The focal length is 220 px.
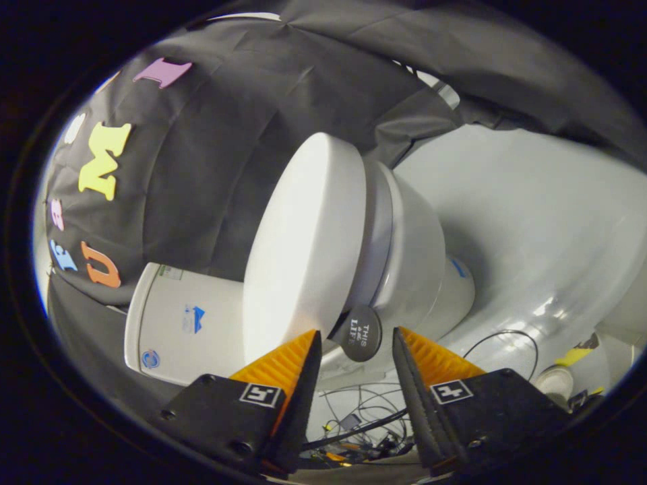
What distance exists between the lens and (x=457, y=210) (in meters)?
0.541

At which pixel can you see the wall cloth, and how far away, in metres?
[210,168], 0.803 metres

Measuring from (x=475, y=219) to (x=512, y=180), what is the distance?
181 mm

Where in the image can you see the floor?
(546, 222)

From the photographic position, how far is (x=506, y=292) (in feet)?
1.155

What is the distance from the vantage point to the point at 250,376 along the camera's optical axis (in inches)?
3.22

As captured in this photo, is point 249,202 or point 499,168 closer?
point 499,168

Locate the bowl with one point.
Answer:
(416, 256)

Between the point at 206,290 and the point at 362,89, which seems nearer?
the point at 206,290

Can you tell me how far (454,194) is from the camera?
56.6cm

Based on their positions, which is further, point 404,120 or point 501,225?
point 404,120

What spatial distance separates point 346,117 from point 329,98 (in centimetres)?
13.0

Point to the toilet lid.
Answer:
(304, 249)

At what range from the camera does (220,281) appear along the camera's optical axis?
1.829 ft

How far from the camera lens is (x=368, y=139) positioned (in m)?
0.870

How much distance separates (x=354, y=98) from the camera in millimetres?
691

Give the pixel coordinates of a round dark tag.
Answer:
(359,332)

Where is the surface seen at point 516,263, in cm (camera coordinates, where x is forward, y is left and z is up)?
(35.1, -44.1, -5.4)

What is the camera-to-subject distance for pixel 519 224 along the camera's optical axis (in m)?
0.367

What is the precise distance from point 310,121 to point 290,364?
0.966m

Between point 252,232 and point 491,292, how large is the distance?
1.041m

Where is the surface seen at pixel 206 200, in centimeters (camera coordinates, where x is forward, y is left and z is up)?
(88.1, 54.9, 21.9)
